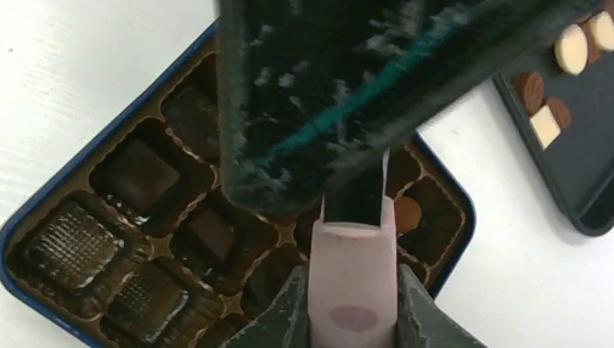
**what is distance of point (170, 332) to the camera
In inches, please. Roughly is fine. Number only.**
11

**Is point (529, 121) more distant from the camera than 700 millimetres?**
no

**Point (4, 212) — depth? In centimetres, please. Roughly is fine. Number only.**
26

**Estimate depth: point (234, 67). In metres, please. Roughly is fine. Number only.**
0.07

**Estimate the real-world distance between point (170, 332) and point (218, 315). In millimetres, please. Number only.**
36

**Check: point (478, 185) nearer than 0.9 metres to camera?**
yes

